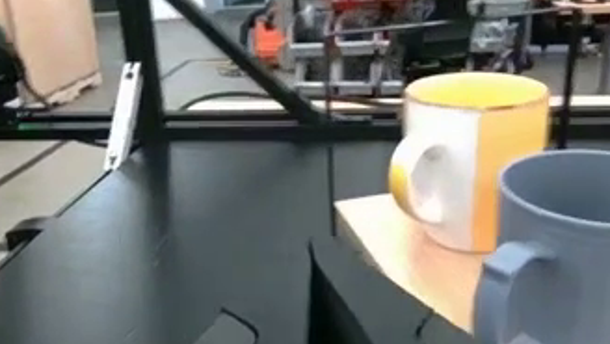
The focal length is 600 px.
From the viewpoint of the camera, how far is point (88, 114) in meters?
0.85

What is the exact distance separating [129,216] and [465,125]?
1.161ft

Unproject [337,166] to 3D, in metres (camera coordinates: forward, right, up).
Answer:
(0.671, 0.034, 0.007)

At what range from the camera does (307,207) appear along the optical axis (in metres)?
0.58

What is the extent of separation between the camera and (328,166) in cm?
67.2

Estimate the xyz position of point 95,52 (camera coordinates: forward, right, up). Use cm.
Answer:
(376.2, -136.9, 77.7)

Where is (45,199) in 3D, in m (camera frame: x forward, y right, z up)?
(2.638, -1.192, -0.129)

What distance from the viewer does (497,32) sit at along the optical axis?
7.339 ft

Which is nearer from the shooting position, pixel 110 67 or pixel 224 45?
pixel 224 45

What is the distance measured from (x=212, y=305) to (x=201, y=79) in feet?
10.08

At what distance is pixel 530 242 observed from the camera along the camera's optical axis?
0.26m

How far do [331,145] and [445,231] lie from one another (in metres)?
0.34

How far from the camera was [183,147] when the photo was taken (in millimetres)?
754

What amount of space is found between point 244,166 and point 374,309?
2.015 feet

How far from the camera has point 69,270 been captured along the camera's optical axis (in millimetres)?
488

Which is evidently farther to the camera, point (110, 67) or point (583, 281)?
point (110, 67)

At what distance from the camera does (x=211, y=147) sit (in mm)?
749

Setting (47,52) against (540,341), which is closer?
(540,341)

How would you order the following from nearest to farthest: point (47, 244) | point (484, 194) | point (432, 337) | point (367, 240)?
point (432, 337)
point (484, 194)
point (367, 240)
point (47, 244)

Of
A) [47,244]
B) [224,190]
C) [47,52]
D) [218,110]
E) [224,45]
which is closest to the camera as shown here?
[47,244]

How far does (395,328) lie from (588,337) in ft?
0.76

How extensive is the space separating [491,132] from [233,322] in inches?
12.45

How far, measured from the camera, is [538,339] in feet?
0.91
